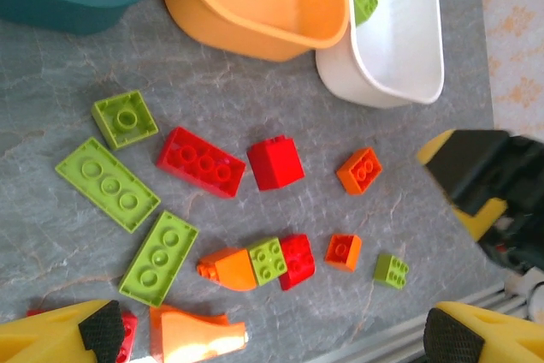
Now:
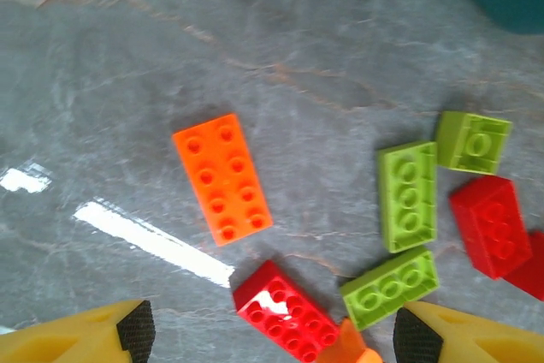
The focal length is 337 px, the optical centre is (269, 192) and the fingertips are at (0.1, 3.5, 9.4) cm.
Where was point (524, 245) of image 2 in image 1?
[231, 157]
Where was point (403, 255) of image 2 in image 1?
[152, 228]
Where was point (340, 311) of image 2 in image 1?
[137, 304]
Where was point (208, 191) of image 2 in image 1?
out of view
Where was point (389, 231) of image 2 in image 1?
[120, 218]
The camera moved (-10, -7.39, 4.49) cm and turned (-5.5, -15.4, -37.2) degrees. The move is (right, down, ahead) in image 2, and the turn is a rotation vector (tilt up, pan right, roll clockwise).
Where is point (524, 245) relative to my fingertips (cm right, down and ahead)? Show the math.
Match in image 1: (231, 157)
Lens distortion: small
With the camera's turn undone = (231, 157) rotated by (5.5, 15.4, 37.2) degrees = (357, 138)
Parallax in x = 357 - 524 = -167 px
Pixels from centre = 357 - 269 = 88 px
Depth = (focal length * move right - pixels from centre * move ahead) / parallax = (337 * (-10) - 88 * 4.49) / (-167) = (-3370 - 395.12) / (-167) = -3765.12 / (-167) = 22.5 cm
Right of the camera ~ 17.2 cm
Down from the camera ~ 3.6 cm
From the fingertips = (right, down, depth) - fingertips = (17.2, 3.6, 22.5) - (0.1, 3.5, 9.4) = (17.1, 0.1, 13.1) cm
If I closed now, would that point be between the fingertips? no
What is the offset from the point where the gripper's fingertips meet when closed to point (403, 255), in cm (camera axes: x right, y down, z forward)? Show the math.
Match in image 1: (152, 228)
Lens distortion: small
With the camera's turn undone = (152, 228) rotated by (5.5, 15.4, 37.2) degrees = (253, 150)
Parallax in x = 253 - 403 = -150 px
Pixels from centre = 253 - 269 = -16 px
Depth = (focal length * move right - pixels from centre * move ahead) / parallax = (337 * (-10) - (-16) * 4.49) / (-150) = (-3370 - (-71.84)) / (-150) = -3298.16 / (-150) = 22.0 cm
Right of the camera = (x - centre x) * depth / focal length = (403 - 269) * 22.0 / 337 = 8.7 cm
Down from the camera = (y - centre y) * depth / focal length = (255 - 192) * 22.0 / 337 = 4.1 cm
From the fingertips = (right, down, depth) - fingertips = (8.7, 4.1, 22.0) - (0.1, 3.5, 9.4) = (8.6, 0.6, 12.6) cm
If I closed now, would that point be between the fingertips? no
